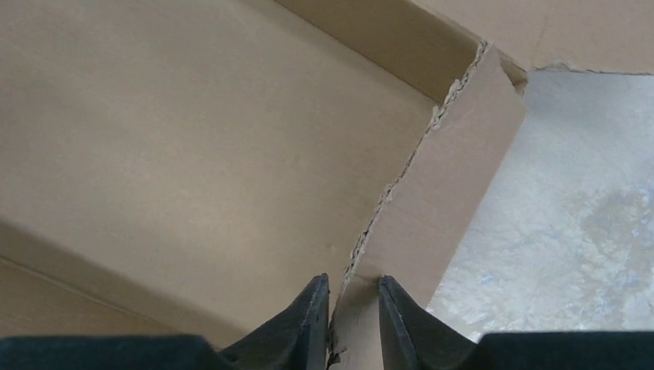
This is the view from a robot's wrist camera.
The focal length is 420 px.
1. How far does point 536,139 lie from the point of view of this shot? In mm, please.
247
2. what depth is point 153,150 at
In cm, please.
21.8
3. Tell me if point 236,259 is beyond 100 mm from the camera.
Yes
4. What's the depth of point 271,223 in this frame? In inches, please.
9.0
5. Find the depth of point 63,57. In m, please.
0.208
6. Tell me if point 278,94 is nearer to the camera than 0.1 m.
No
